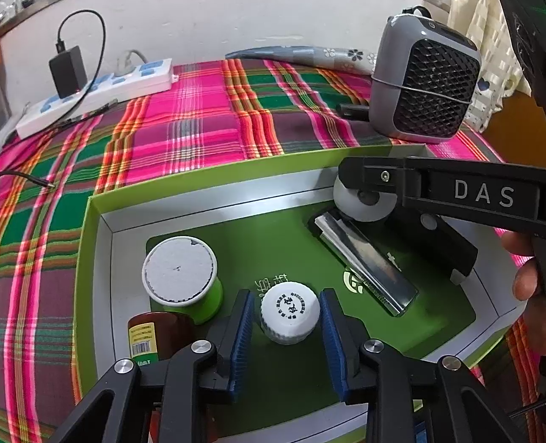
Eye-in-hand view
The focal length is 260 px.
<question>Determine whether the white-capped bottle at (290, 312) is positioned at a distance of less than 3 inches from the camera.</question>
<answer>no</answer>
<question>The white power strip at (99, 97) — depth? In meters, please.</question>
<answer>0.251 meters</answer>
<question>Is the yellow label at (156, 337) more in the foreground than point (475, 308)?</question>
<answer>yes</answer>
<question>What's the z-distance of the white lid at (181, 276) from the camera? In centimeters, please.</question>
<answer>10.1 centimeters</answer>
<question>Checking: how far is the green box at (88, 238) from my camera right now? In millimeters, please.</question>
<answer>114 millimeters</answer>
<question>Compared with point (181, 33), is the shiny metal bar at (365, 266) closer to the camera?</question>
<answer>yes</answer>
